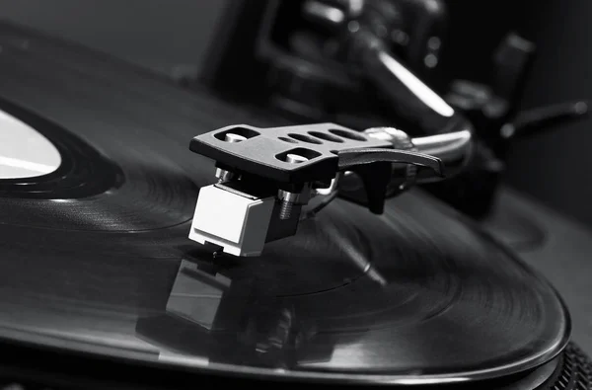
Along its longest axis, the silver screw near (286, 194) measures 0.5 in.
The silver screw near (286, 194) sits 9.3 in from the camera.
